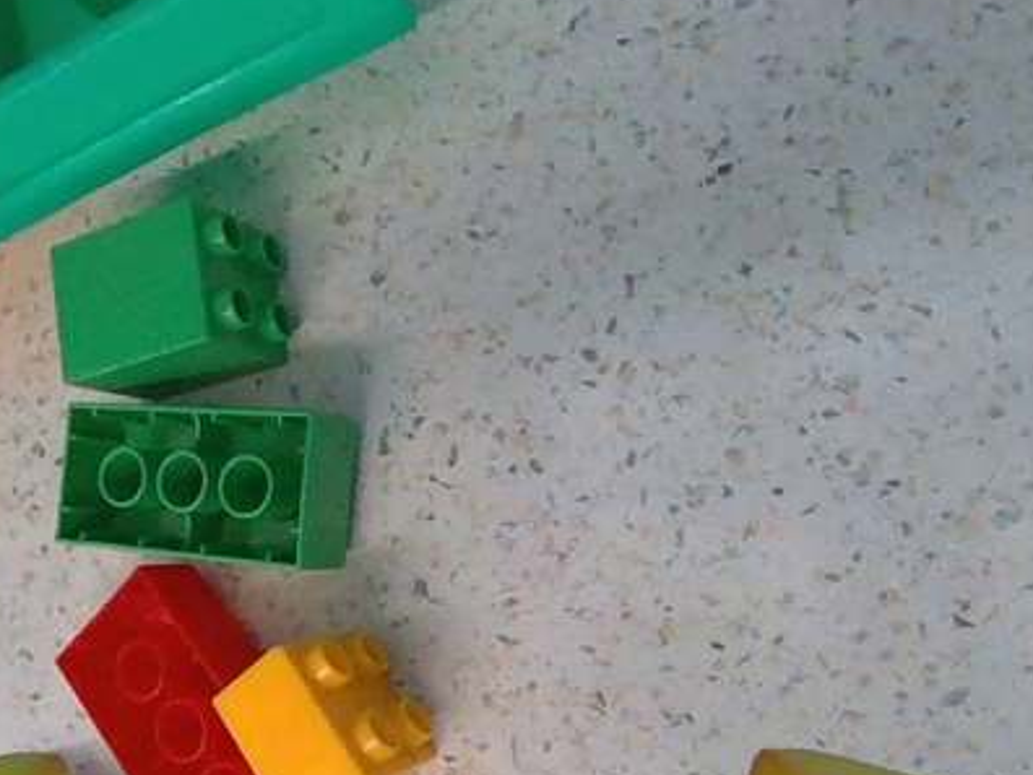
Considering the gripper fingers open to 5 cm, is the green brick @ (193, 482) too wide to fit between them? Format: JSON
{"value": false}
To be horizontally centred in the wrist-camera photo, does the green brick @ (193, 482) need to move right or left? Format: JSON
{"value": "right"}
